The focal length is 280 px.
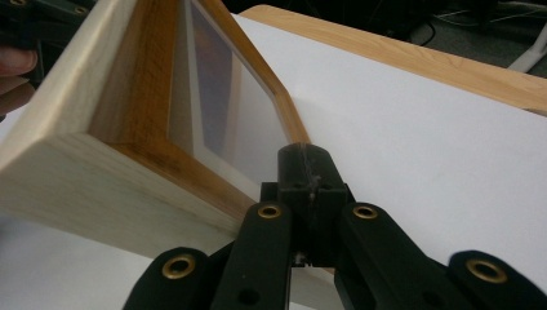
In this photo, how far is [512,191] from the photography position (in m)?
0.22

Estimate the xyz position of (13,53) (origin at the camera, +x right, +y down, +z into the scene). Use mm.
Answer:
(-123, -49, 133)

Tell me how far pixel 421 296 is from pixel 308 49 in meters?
0.42

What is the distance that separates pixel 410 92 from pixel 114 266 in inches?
13.64

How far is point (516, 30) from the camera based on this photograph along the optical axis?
1398mm

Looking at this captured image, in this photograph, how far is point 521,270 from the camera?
0.18 metres

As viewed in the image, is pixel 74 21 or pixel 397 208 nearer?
pixel 74 21

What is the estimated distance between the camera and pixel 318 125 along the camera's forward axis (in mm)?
307

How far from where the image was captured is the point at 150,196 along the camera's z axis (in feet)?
0.23

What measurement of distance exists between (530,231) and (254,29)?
467 millimetres

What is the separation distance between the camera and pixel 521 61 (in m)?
1.22

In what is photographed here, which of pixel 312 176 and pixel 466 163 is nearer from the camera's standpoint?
pixel 312 176

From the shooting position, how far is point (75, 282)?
228mm

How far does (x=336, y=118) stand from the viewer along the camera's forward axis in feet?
1.02

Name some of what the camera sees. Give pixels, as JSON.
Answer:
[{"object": "glazed pane", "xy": [230, 102]}]

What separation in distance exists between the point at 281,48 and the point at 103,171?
1.365 ft

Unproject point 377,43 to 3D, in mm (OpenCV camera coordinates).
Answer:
(165, -177, 438)

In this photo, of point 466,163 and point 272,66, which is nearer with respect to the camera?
point 466,163
